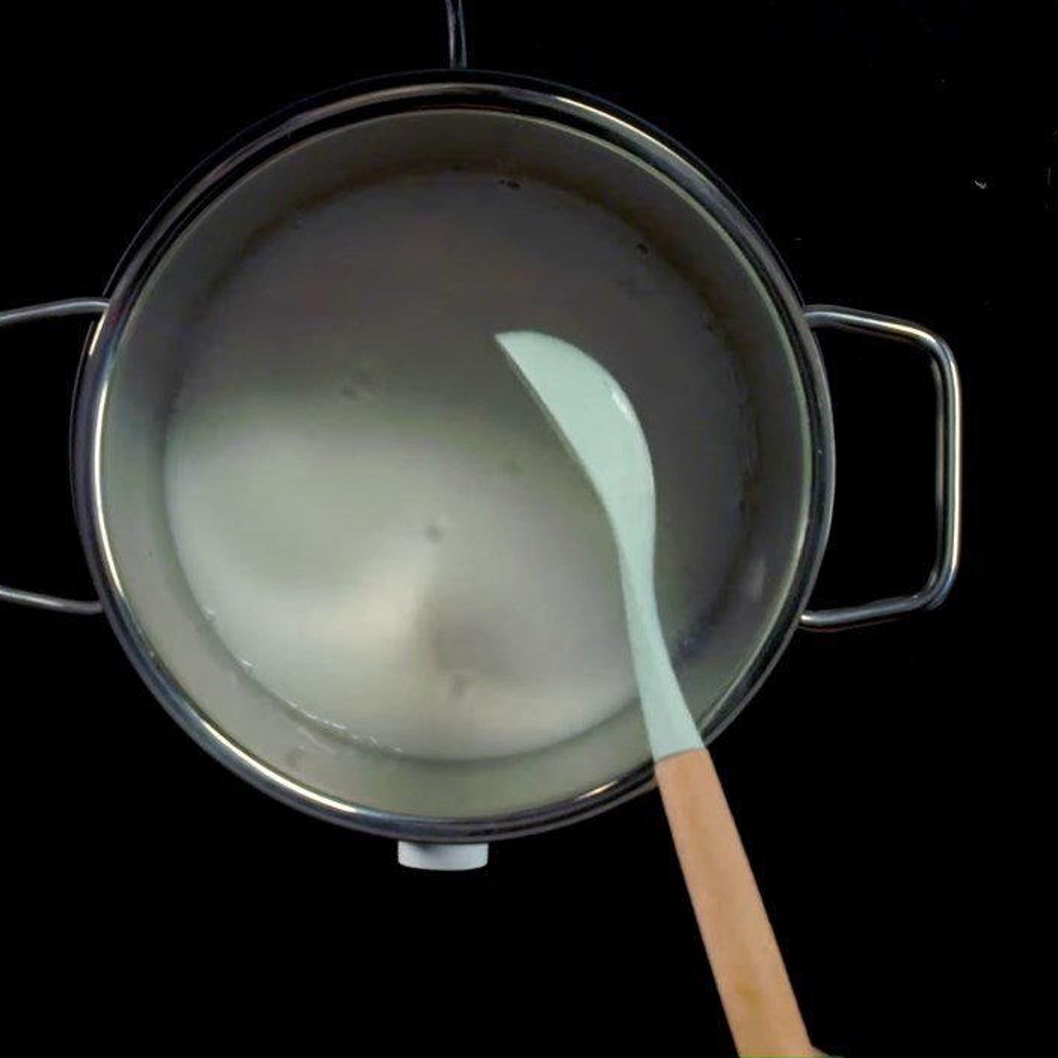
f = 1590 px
Q1. Checking: how far is the pot rim at [387, 106] from my camera right now?
a: 48.5cm
b: 23.4cm
A1. a

Q2. Depth estimate for the creamy white liquid at [429, 462], please.
a: 83.8cm
b: 52.2cm
c: 32.5cm
d: 20.2cm
A2. b

Q3. Estimate the distance from the camera to the white plastic piece under pot at [442, 856].
a: 503.6cm
b: 106.6cm
c: 231.7cm
d: 49.1cm
A3. d

